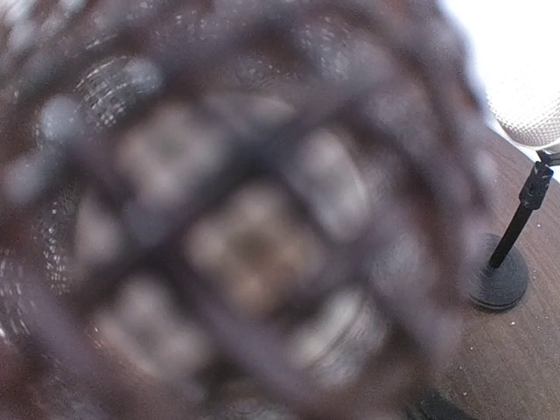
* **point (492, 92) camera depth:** 4.3 in
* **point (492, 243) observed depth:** 12.5 in
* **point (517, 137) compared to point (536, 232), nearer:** Point (517, 137)
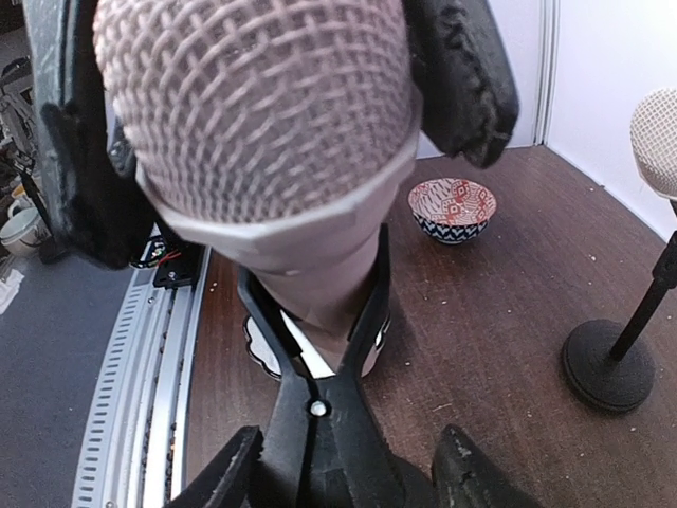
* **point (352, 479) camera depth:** 3.0 in
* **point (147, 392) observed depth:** 12.9 in
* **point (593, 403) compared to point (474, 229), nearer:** Point (593, 403)
